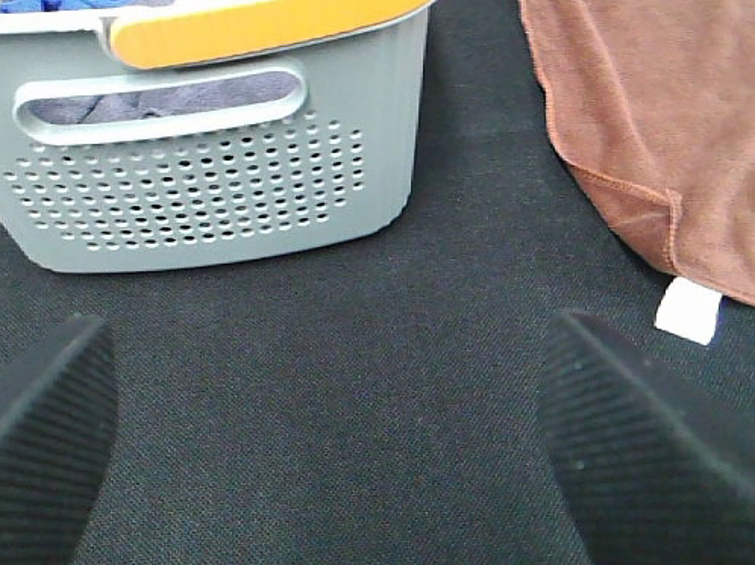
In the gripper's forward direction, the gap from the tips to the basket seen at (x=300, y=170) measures 9.7 inches.
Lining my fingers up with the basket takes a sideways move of 0.4 inches left.
